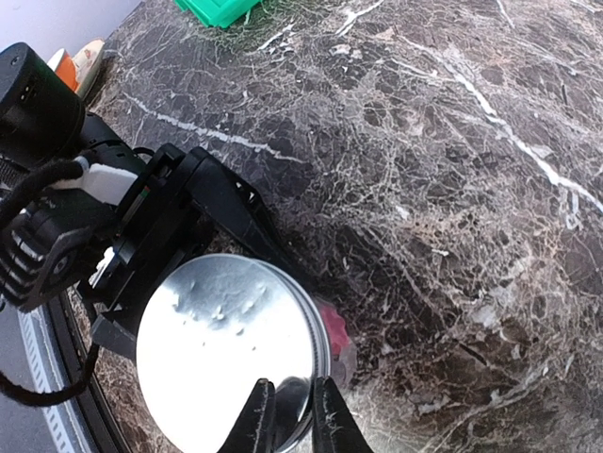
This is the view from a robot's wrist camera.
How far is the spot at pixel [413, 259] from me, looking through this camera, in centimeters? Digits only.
15.5

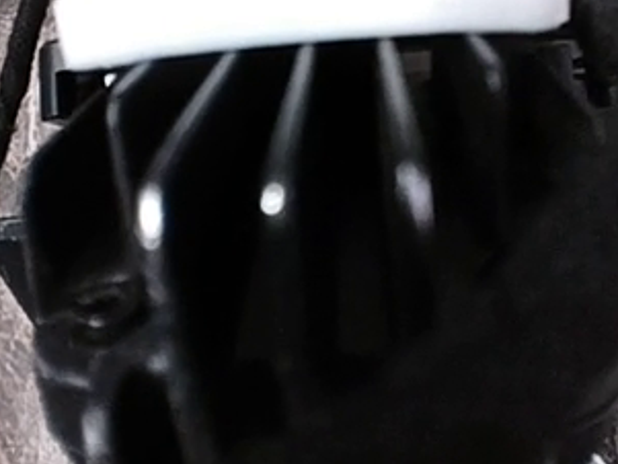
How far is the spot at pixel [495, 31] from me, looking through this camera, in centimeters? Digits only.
4.3

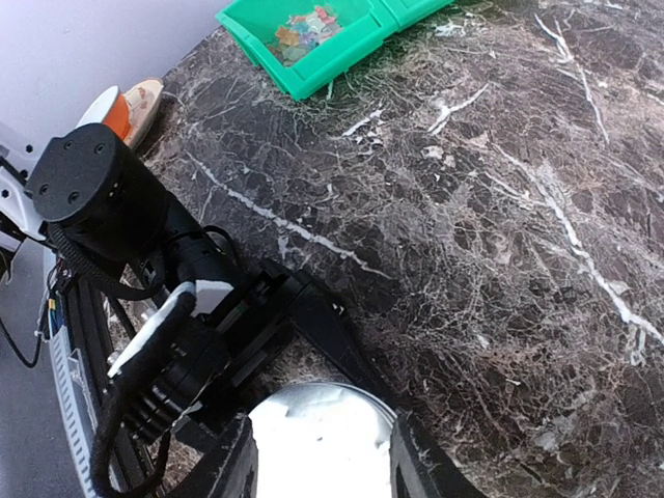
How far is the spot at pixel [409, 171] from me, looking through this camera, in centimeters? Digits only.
24.6

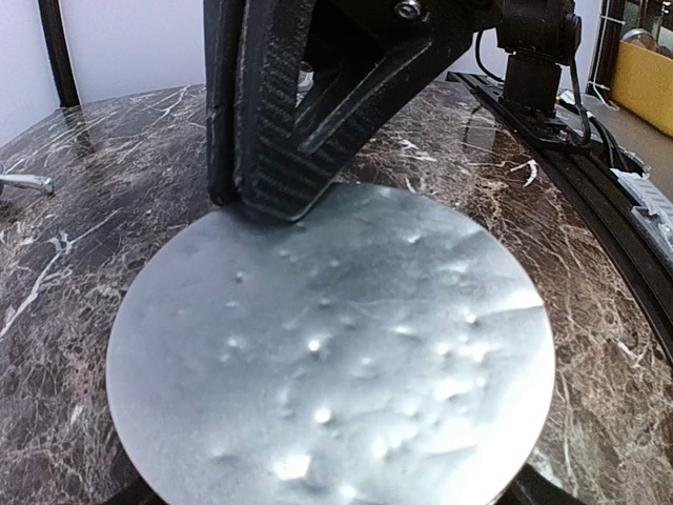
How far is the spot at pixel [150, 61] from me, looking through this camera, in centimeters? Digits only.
53.0

